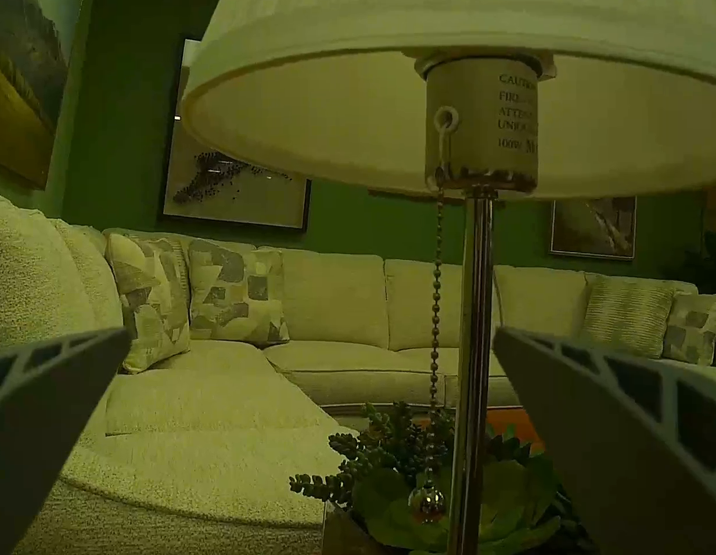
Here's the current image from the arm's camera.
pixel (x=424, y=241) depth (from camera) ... 319.5 cm
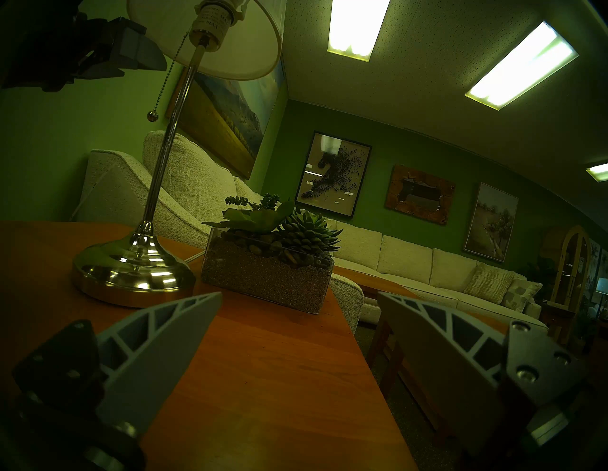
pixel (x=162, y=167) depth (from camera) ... 26.7 cm
